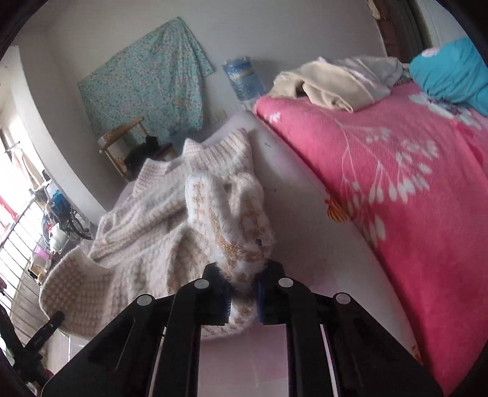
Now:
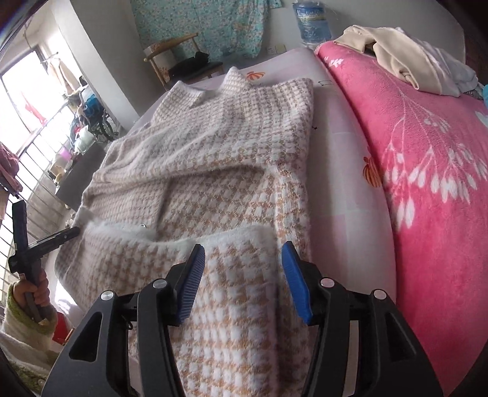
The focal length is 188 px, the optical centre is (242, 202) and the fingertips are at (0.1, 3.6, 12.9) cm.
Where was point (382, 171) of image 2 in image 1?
[345, 204]
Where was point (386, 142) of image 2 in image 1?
[340, 177]
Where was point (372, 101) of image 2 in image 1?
[317, 144]
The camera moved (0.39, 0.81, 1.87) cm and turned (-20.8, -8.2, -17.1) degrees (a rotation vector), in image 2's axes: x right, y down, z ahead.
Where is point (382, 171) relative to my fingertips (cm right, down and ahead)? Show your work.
Match in image 1: (345, 204)
Lens distortion: too large to triangulate
Depth by eye ~ 16.0 cm
Right of the camera ~ 15.2 cm
Down from the camera ~ -3.3 cm
From the fingertips = (right, down, depth) - fingertips = (15.2, -3.3, 16.0) - (0.1, 3.6, 12.9) = (15.1, -6.9, 3.1) cm
If I closed now, would that point be between the fingertips? no
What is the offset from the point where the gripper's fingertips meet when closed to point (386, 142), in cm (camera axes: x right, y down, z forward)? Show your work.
Match in image 1: (340, 177)
Lens distortion: too large to triangulate
Depth by eye ~ 15.8 cm
Right of the camera ~ 16.4 cm
Down from the camera ~ -6.8 cm
From the fingertips = (right, down, depth) - fingertips = (16.4, -6.8, 15.8) - (0.1, 3.6, 12.9) = (16.3, -10.4, 2.9) cm
If I closed now, would that point be between the fingertips? no
